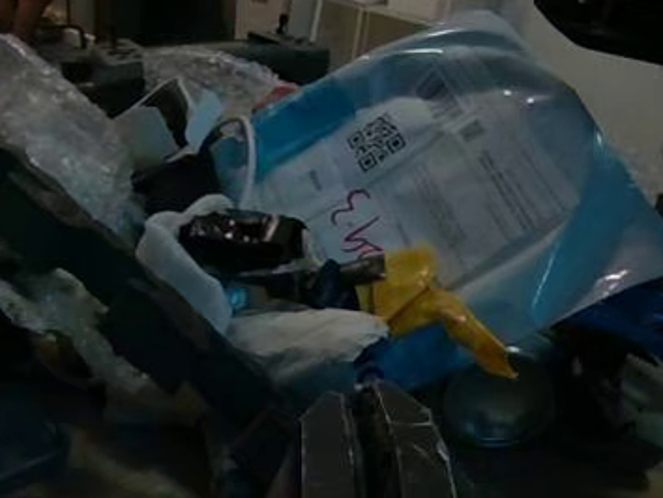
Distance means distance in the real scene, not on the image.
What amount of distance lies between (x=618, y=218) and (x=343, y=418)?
0.237 metres

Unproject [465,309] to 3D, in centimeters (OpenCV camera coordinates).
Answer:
(4.9, 2.2, 27.9)

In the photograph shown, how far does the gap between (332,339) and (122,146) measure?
0.174 m

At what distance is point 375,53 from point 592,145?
0.114m

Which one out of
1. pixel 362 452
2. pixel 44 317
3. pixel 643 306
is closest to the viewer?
pixel 362 452

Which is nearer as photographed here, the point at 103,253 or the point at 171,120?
the point at 103,253

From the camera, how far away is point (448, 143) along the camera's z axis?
13.42 inches

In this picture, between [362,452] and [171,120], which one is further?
[171,120]

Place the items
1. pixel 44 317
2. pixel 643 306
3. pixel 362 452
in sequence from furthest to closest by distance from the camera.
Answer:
pixel 643 306
pixel 44 317
pixel 362 452

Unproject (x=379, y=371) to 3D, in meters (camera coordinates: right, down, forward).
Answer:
(0.018, 0.045, 0.280)

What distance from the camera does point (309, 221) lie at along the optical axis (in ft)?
1.126

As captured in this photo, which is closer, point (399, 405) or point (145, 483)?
point (399, 405)

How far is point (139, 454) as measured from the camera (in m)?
0.279

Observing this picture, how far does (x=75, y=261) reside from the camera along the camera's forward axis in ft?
0.882

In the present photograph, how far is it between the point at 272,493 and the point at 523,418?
0.830ft

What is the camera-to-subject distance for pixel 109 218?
0.348m

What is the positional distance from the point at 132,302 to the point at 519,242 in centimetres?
15.3

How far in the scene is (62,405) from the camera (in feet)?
0.968

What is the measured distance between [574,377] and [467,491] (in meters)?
0.268

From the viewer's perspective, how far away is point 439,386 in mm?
328

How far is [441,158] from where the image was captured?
338mm

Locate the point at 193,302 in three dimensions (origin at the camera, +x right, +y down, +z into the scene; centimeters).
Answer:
(-5.0, 2.0, 28.1)

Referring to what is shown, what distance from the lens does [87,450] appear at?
27.7cm
